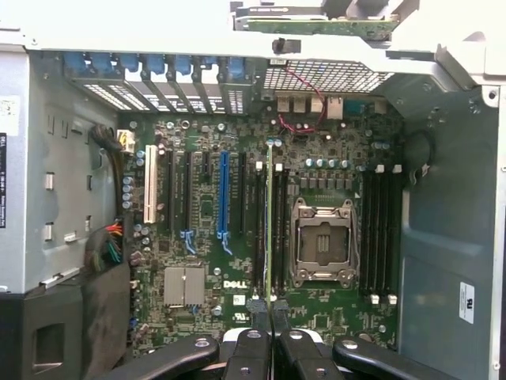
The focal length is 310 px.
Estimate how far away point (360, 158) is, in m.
0.359
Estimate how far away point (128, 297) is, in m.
0.325
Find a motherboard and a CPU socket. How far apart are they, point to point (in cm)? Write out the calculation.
Motherboard: pixel (204, 203), depth ≈ 35.6 cm
CPU socket: pixel (322, 243), depth ≈ 35.7 cm
Difference in the image plane ≈ 14.2 cm
Depth difference = 35.7 - 35.6 = 0.1 cm
Distance = sqrt(difference in the image plane^2 + depth difference^2) = sqrt(14.2^2 + 0.1^2) = 14.2 cm
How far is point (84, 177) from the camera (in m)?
0.285
